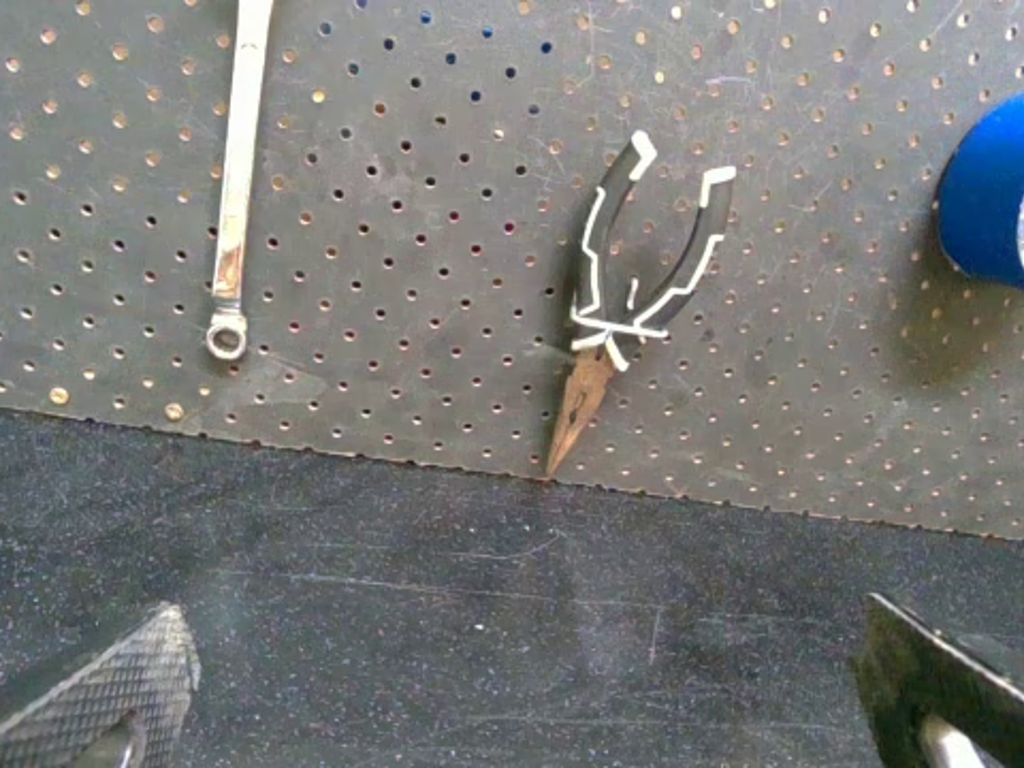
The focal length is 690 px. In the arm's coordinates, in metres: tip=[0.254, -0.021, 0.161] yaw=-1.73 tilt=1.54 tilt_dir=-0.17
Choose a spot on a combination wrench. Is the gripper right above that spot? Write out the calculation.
Combination wrench: at (237, 173)
Spot straight below the gripper: below the image
Error right in the image ≈ -0.133 m
Error up in the image ≈ 0.233 m
Image right, in the arm's axes = (cos(yaw), sin(yaw)) = (cos(-1.73), sin(-1.73)) = (-0.159, -0.987)
Image up, in the arm's axes = (-sin(yaw), cos(yaw)) = (0.987, -0.159)
Move = error right × image right + error up × image up = -0.133 × (-0.159, -0.987) + 0.233 × (0.987, -0.159) = (0.251, 0.094) m
Goal = tip + move = (0.254, -0.021) + (0.251, 0.094) = (0.505, 0.073) m
Distance to move = √(0.251² + 0.094²) = 0.268 m
Lined up (within 0.02 m)? 0.268 ≥ 0.02, so no
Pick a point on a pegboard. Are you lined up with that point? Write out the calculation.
Pegboard: at (414, 173)
Spot straight below the gripper: below the image
Error right in the image ≈ -0.059 m
Error up in the image ≈ 0.248 m
Image right, in the arm's axes = (cos(yaw), sin(yaw)) = (cos(-1.73), sin(-1.73)) = (-0.159, -0.987)
Image up, in the arm's axes = (-sin(yaw), cos(yaw)) = (0.987, -0.159)
Move = error right × image right + error up × image up = -0.059 × (-0.159, -0.987) + 0.248 × (0.987, -0.159) = (0.254, 0.019) m
Goal = tip + move = (0.254, -0.021) + (0.254, 0.019) = (0.508, -0.002) m
Distance to move = √(0.254² + 0.019²) = 0.255 m
Lined up (within 0.02 m)? 0.255 ≥ 0.02, so no
